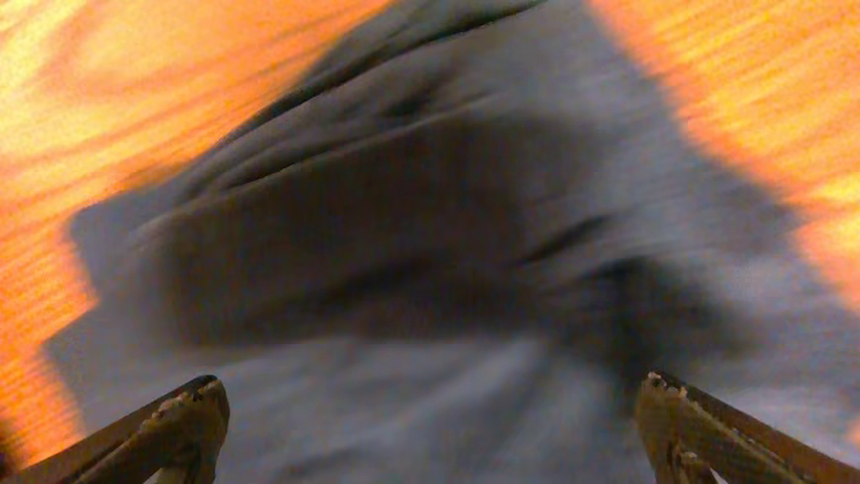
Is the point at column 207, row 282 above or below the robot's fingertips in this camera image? above
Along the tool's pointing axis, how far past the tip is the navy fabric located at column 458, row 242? about 10.7 cm
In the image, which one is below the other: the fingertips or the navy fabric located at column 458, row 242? the fingertips
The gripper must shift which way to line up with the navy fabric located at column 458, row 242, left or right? right
